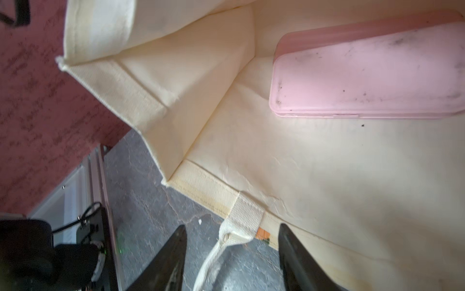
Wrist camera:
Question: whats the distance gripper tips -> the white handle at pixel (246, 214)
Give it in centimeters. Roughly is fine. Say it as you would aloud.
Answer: Ten centimetres

